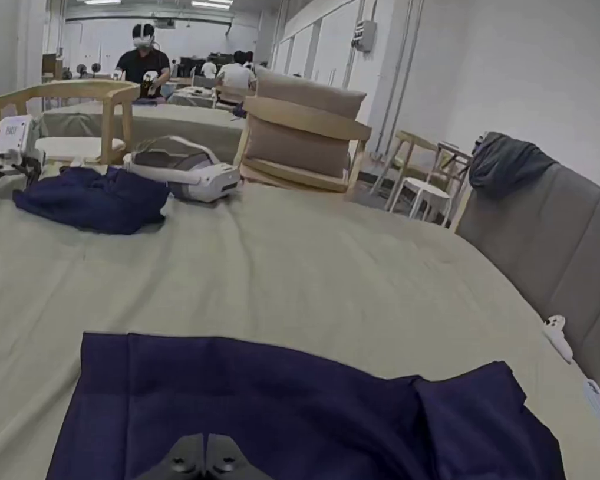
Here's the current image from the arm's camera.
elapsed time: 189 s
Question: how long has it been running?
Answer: 189 s

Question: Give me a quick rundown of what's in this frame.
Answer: A gripper is over a cloth-covered surface with dark navy fabric in front of it and another bunched navy piece further back next to a white headset. Behind that are wooden-framed chairs, one with a cushion, and a grey padded panel on the right with dark fabric draped over it. A few people are in the background of the white-walled room, one of them wearing a headset.

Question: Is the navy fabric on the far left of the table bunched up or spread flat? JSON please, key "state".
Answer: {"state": "bunched up"}

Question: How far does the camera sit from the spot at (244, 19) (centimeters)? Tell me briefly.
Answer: About 675.9 centimetres.

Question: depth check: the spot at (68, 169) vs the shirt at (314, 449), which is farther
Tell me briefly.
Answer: It's the spot at (68, 169).

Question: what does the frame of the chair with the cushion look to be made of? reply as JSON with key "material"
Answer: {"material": "wood"}

